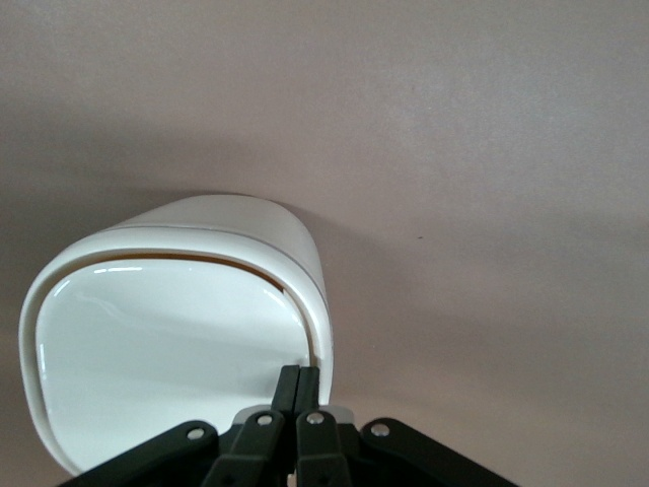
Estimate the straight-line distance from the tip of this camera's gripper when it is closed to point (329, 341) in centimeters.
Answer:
1.8

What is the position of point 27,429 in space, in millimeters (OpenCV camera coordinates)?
(-251, 155, 323)

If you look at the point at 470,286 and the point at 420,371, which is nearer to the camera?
the point at 470,286

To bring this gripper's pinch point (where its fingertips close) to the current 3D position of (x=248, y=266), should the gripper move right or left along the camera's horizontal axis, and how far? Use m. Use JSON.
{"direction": "left", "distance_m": 0.021}

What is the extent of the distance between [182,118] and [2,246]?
162 mm

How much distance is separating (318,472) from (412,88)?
9.31 inches

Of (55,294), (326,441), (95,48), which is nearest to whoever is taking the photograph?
(326,441)

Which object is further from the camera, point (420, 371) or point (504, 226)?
point (420, 371)

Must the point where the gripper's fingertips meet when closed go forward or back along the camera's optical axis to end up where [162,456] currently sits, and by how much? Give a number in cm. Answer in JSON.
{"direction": "back", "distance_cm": 6.2}

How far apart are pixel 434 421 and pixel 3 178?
1.237 feet

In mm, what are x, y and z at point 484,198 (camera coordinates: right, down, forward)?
(111, -33, 279)

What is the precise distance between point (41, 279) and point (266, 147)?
0.153 m

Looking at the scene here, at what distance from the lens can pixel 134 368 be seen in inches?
6.28

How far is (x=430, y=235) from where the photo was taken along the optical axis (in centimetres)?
28.6

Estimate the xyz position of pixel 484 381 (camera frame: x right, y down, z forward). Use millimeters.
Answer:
(130, 116, 327)

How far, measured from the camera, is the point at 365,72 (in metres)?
0.250

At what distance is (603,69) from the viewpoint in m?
0.255

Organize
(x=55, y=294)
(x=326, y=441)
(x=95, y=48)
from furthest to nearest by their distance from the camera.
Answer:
(x=95, y=48), (x=55, y=294), (x=326, y=441)

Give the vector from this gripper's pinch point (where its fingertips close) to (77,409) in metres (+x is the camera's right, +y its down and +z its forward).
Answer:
(-0.098, 0.017, 0.010)

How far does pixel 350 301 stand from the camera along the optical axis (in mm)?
300

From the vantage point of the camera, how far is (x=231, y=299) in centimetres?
15.1

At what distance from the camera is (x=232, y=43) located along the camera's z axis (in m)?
0.243

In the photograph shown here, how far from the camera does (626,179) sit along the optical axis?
27.8cm

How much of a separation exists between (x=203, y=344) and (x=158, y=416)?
1.67 inches

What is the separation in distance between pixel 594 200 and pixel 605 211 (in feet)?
0.044

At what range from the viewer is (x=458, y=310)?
0.305 m
